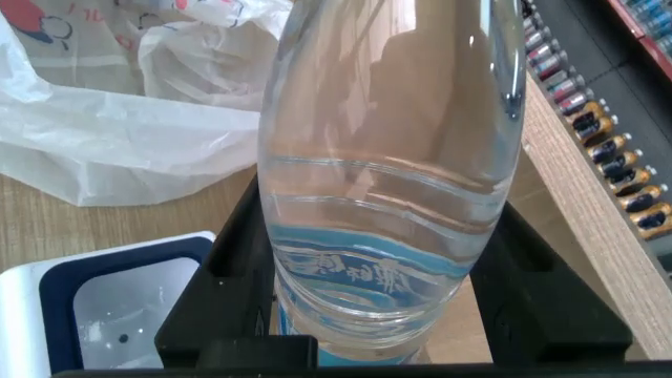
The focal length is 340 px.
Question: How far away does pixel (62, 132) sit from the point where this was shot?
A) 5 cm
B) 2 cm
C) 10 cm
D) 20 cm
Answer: D) 20 cm

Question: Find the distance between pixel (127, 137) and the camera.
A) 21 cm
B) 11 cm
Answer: A) 21 cm

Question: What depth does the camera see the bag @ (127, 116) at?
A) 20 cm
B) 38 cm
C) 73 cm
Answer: A) 20 cm

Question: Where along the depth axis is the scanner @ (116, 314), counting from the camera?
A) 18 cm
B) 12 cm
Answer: A) 18 cm

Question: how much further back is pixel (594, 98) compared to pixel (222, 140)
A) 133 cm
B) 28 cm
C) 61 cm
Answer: A) 133 cm

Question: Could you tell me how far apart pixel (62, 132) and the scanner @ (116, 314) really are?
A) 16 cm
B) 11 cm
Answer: B) 11 cm

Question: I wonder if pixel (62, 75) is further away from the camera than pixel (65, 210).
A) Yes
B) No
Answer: A) Yes

